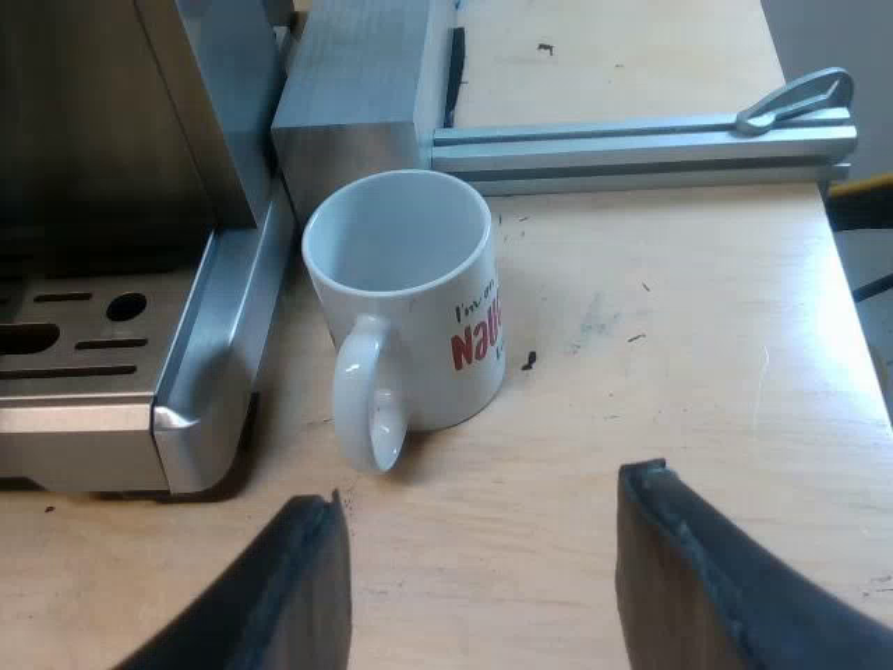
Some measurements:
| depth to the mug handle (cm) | 33.8 |
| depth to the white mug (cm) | 41.0 |
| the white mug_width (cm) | 7.5 |
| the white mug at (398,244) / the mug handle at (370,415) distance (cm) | 10.5 |
